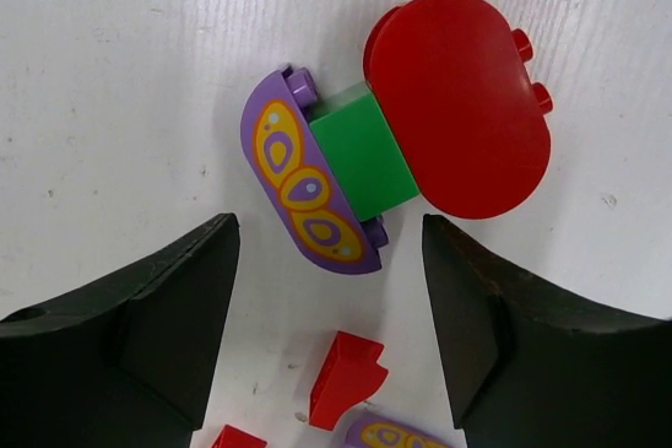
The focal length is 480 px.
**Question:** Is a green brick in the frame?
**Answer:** Yes

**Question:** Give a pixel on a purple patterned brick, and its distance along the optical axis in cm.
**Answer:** (397, 442), 17.8 cm

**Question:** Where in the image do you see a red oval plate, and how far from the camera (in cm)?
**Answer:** (465, 106), 12.5 cm

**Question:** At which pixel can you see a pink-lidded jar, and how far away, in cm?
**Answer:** No pink-lidded jar in this image

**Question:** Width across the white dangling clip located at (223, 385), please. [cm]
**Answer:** No white dangling clip in view

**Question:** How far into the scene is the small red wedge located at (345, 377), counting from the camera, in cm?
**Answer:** 16.8 cm

